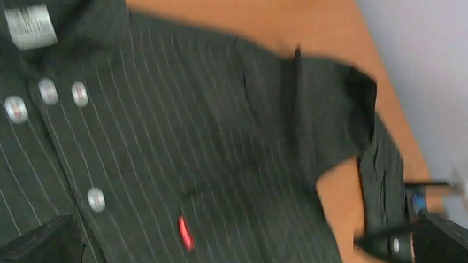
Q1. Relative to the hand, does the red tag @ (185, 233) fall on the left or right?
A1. left

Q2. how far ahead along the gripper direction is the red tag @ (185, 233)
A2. 14.1 cm

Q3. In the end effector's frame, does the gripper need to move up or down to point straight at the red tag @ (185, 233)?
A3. down

